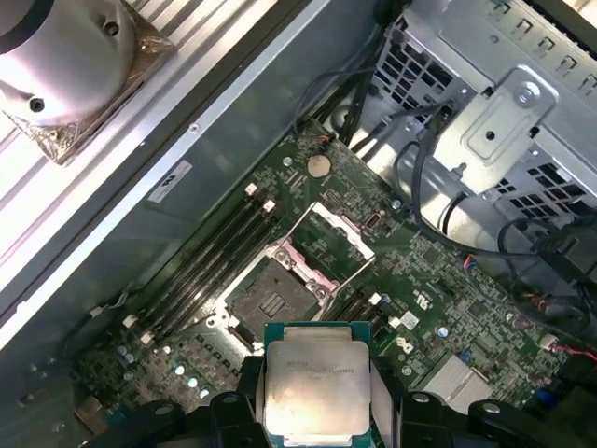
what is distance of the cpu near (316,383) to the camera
15.1 cm
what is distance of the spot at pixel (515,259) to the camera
29.6 cm
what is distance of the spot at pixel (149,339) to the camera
29.7 cm
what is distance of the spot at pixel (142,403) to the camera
31.1 cm
